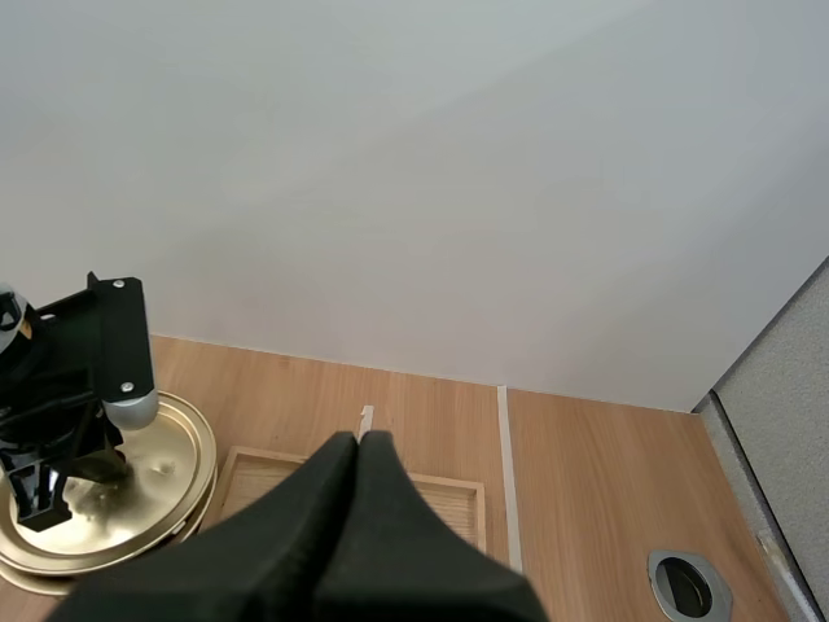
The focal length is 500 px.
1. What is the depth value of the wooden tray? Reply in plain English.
Around 49.9cm.
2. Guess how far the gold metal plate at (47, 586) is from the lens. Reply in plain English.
Maybe 35.9cm.
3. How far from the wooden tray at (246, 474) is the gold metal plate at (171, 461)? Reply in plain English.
Looks like 8.5cm.
